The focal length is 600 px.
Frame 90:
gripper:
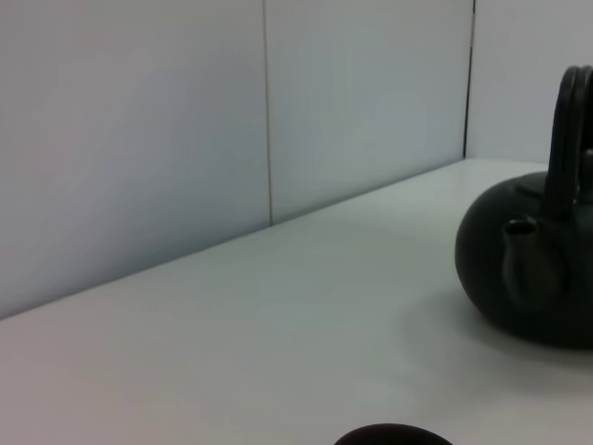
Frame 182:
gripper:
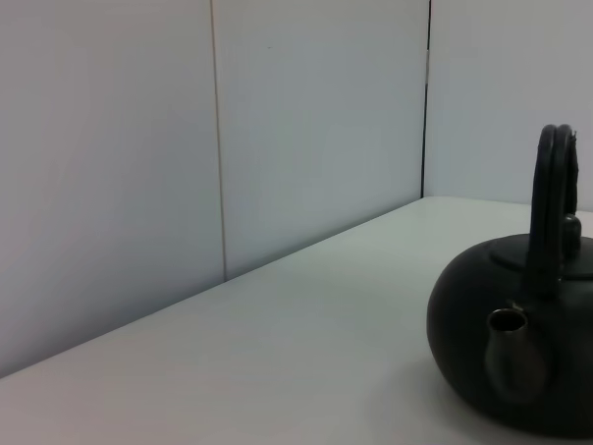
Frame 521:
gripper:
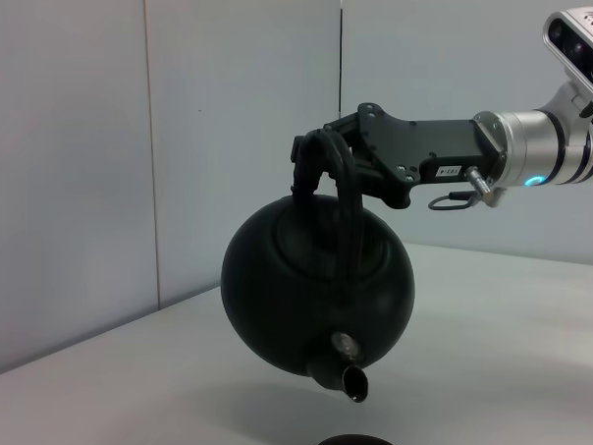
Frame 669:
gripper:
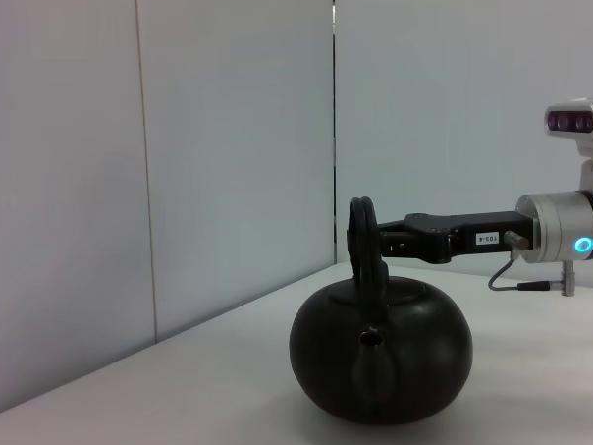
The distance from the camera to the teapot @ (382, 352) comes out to 15 inches.
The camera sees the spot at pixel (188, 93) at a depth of 26 inches.
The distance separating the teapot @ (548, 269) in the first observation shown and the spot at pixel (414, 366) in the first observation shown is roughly 4 inches.
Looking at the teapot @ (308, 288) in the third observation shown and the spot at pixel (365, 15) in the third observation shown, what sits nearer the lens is the teapot @ (308, 288) in the third observation shown.
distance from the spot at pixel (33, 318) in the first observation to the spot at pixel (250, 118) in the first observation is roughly 10 inches
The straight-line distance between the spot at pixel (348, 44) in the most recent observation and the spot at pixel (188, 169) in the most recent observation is 15 inches.
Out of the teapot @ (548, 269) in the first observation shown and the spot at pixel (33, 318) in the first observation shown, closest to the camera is the teapot @ (548, 269) in the first observation shown.
